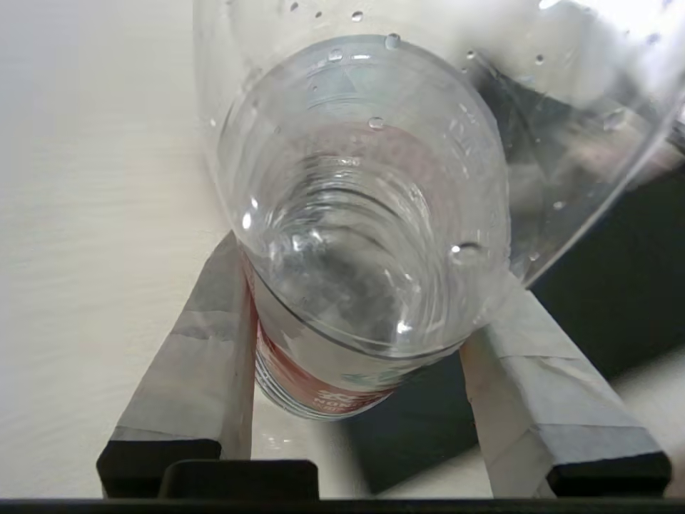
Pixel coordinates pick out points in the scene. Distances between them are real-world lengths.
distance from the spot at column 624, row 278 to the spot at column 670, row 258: 0.047 meters.
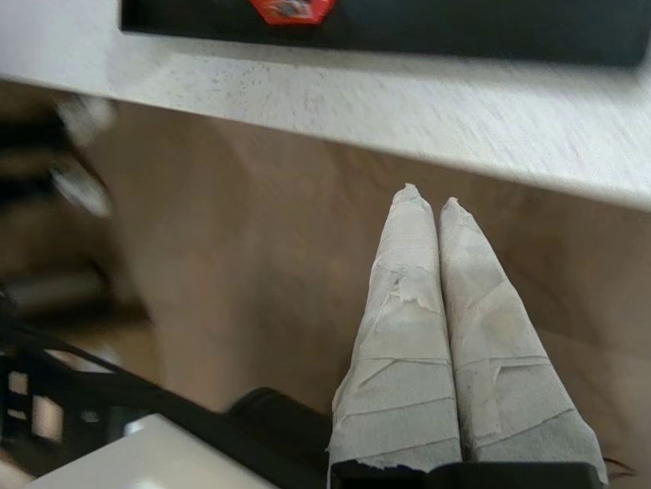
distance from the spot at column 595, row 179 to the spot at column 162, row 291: 1.643 meters.
